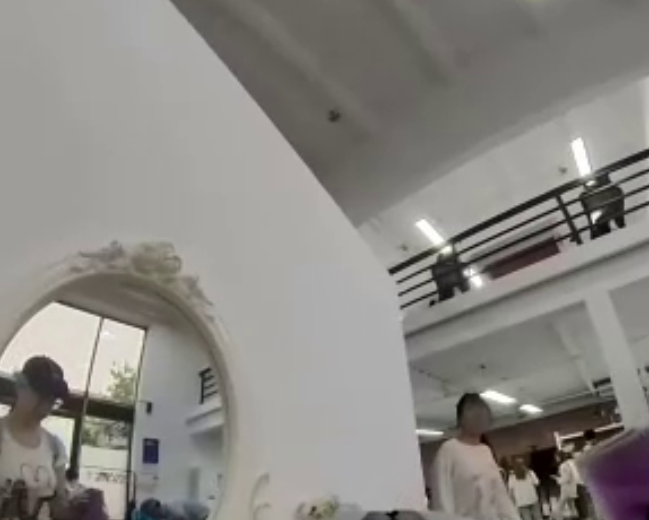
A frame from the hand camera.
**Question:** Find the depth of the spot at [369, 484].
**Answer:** Maybe 871 millimetres.

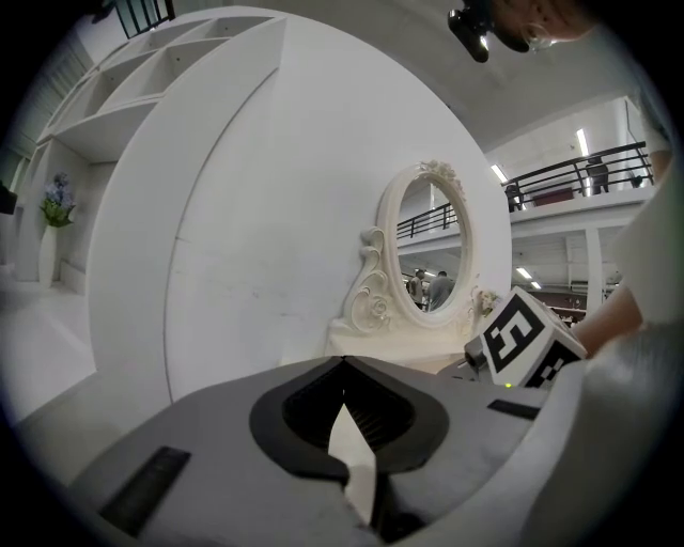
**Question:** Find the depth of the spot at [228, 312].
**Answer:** Maybe 374 millimetres.

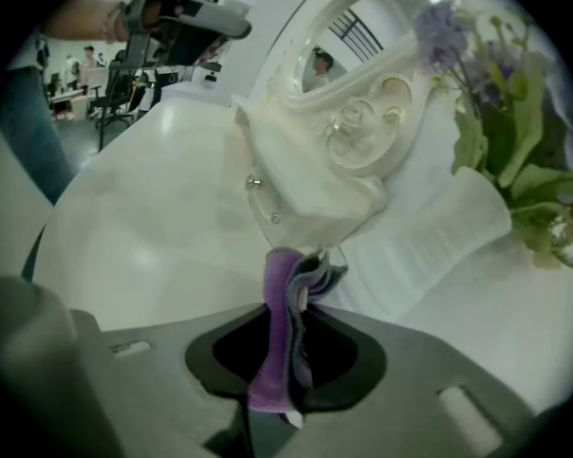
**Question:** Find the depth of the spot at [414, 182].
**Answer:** Maybe 144 millimetres.

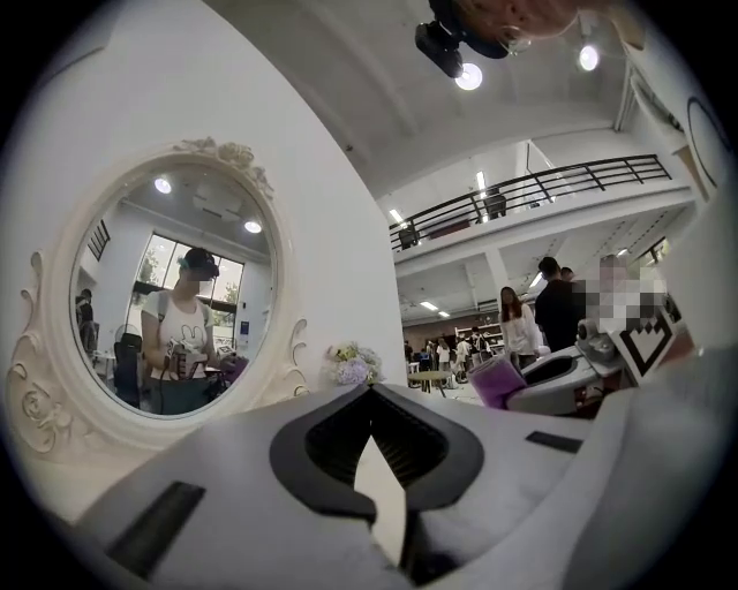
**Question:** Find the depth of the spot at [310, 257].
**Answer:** Maybe 544 millimetres.

